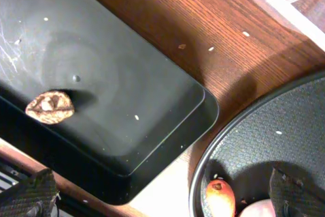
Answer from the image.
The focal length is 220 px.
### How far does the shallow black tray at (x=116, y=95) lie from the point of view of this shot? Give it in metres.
0.249 metres.

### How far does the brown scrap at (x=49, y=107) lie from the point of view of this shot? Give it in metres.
0.232 metres.

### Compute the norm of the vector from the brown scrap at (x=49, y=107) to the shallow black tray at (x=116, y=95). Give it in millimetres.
Around 71 millimetres.

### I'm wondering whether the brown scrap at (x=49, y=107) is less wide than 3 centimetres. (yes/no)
No.

